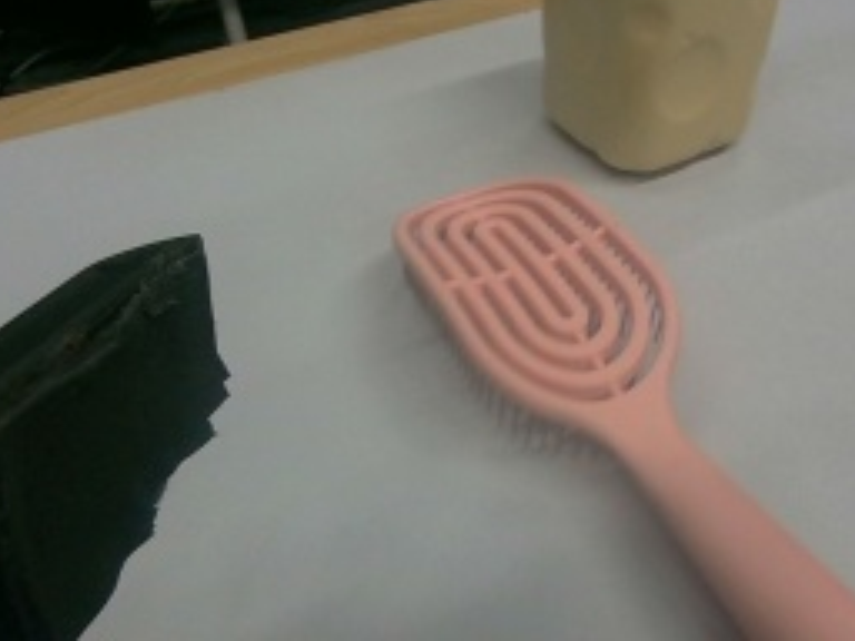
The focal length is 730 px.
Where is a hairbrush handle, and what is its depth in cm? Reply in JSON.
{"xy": [786, 599], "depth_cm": 16.5}
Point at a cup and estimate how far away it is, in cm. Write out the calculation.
Pixel: (669, 55)
Edges: (546, 20), (773, 20)
Size in the image = 773 - 546 = 227 px
Real size ≈ 9.7 cm
Distance = focal length × real size / size in the image = 730 × 9.7 / 227 = 31.2 cm
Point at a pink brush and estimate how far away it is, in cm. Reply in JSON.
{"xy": [549, 298], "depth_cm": 24.0}
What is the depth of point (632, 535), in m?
0.207
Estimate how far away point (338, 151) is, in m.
0.358
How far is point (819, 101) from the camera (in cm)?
38.7
